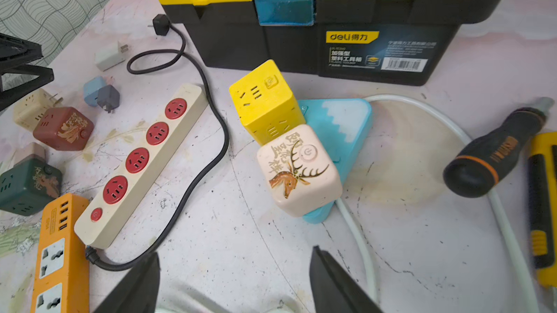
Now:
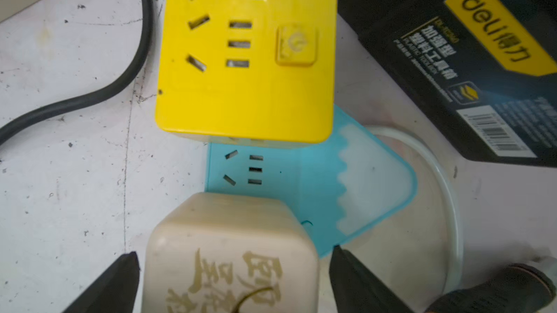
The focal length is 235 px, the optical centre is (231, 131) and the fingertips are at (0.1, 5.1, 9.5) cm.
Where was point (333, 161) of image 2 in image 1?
[326, 118]
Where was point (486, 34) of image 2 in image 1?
[348, 39]
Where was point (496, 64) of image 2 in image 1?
[364, 44]
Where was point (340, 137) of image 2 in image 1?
[324, 108]
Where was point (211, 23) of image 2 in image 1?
[246, 93]
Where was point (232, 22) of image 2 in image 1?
[251, 89]
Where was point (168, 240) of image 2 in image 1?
[261, 150]
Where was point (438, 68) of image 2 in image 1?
[353, 60]
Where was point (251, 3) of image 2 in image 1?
[254, 82]
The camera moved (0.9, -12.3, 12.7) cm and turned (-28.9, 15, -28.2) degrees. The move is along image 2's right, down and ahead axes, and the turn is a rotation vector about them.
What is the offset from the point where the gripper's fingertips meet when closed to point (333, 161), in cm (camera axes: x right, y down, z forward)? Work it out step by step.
Match in image 1: (326, 118)
Lens distortion: small
With the camera's turn undone = (326, 118) rotated by (28.9, -15, 28.2) degrees = (292, 32)
Shift in y = 32 - 161 = -129 px
Pixels from centre = 32 - 131 = -99 px
Depth = (focal length * move down - pixels from centre * move ahead) / shift = (235 * (-12.3) - (-99) * 12.7) / (-129) = (-2890.5 - (-1257.3)) / (-129) = -1633.2 / (-129) = 12.7 cm
Right of the camera = (x - centre x) * depth / focal length = (333 - 231) * 12.7 / 235 = 5.5 cm
Down from the camera = (y - centre y) * depth / focal length = (161 - 131) * 12.7 / 235 = 1.6 cm
From the fingertips = (right, down, depth) - fingertips = (5.5, 1.6, 12.7) - (0.1, 5.1, 9.5) = (5.4, -3.5, 3.2) cm
Between the fingers? no
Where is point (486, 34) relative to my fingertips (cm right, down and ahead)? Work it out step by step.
Match in image 1: (348, 39)
Lens distortion: small, but non-square pixels can throw off triangulation
Depth: about 11.6 cm
Right of the camera: about 12.6 cm
Down from the camera: about -4.5 cm
From the fingertips = (right, down, depth) - fingertips = (12.6, -4.5, 11.6) - (0.1, 5.1, 9.5) = (12.5, -9.6, 2.1) cm
Between the fingers? no
